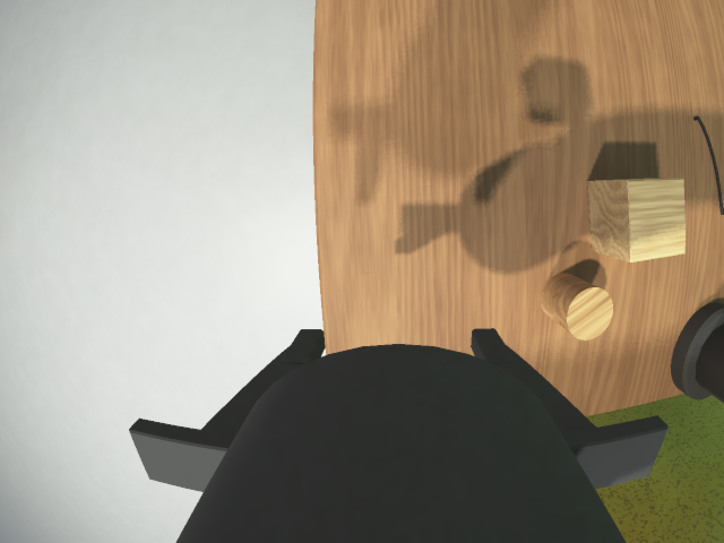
Along the camera's viewing axis, the cube near <637, 217> is 0.170 meters out.
Of the point at <710, 67> and the point at <161, 527>, the one in front from the camera's view is the point at <710, 67>.
The scene depth at the point at <628, 135> is 0.204 meters.
Relative to the camera, the cylinder near <577, 306> sits at a depth of 0.189 meters.
Weighing the point at <293, 230> against the point at <582, 28> for camera distance, the nearer is the point at <582, 28>.
The distance separating the cylinder near <577, 306> and the cube near <637, 217> is roughly 0.064 meters.
The camera's distance to the point at <429, 310> comes out to 0.238 meters.
